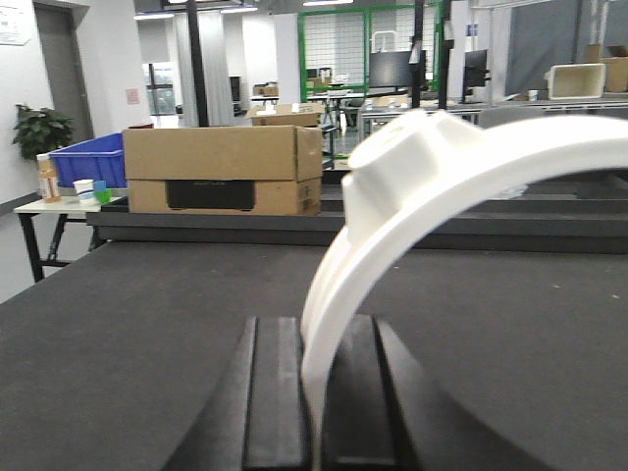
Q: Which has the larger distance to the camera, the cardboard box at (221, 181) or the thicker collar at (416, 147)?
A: The cardboard box
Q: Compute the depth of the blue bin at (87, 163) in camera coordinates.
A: 189.5 cm
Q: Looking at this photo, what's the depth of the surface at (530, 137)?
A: 8.1 cm
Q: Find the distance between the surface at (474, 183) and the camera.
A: 7.9 cm
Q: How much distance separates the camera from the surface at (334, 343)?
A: 8.6 cm
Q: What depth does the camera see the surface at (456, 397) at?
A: 62.7 cm
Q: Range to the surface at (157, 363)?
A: 74.5 cm
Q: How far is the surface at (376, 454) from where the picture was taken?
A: 7.2 cm
